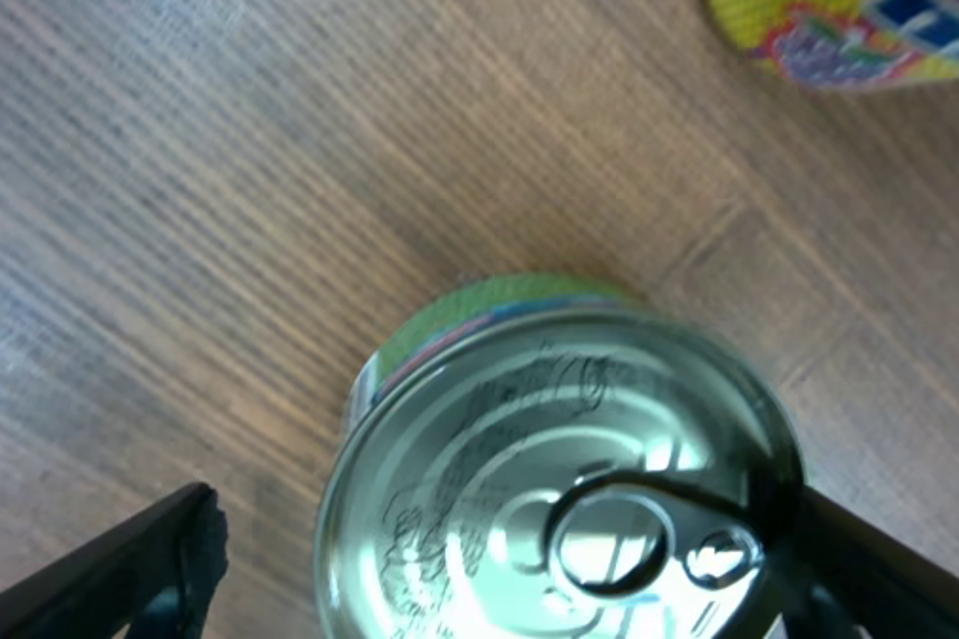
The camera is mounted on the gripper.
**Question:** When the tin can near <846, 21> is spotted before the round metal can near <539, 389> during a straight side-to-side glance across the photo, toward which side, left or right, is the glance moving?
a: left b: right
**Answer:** a

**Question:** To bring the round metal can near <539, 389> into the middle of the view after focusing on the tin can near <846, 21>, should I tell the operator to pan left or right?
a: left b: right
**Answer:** a

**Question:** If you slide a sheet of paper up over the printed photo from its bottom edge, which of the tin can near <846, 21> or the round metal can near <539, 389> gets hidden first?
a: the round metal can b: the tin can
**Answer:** a

